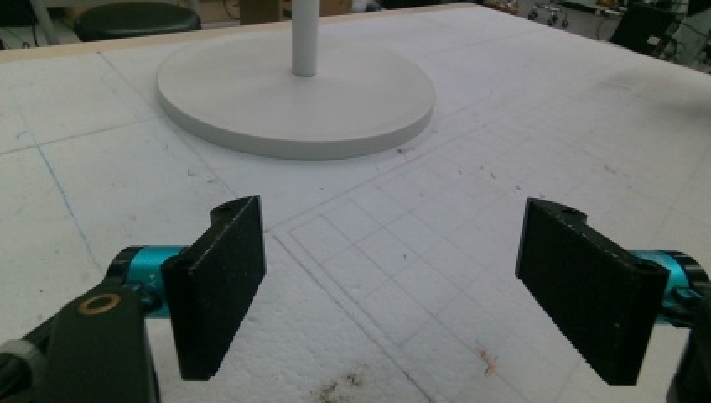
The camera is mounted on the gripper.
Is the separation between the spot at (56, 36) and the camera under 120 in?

yes

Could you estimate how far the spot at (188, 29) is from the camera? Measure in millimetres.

about 1007 mm

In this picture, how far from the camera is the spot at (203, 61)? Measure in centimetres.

about 28.7 cm

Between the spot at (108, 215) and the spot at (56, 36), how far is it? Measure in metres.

about 1.829 m

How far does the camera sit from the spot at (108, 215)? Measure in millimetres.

about 163 mm

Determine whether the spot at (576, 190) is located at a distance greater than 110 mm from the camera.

yes

